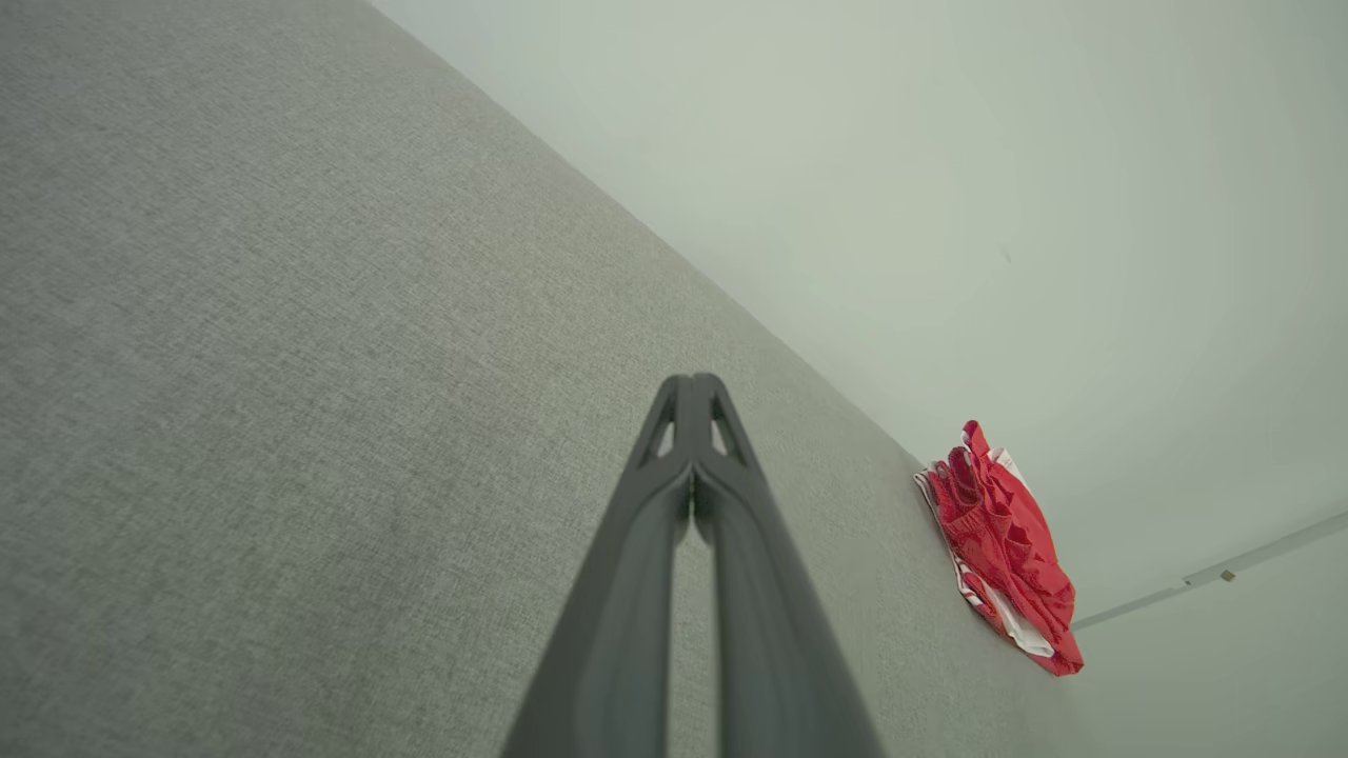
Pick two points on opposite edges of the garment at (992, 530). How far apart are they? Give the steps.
True span ≈ 21.3 cm
Edge pixels: (958, 447), (1050, 670)
Apparent span = √((1050 − 958)² + (670 − 447)²) = 241 px
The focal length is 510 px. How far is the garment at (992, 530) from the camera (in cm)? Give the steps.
Distance from the camera = focal length × true span ÷ apparent span = 510 × 21.3 ÷ 241 = 45.1 cm
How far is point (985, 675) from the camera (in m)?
0.350
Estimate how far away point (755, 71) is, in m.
0.492
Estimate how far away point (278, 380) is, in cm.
15.2
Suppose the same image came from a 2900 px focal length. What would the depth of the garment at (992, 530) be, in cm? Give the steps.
Distance from the camera = focal length × true span ÷ apparent span = 2900 × 21.3 ÷ 241 = 256.3 cm
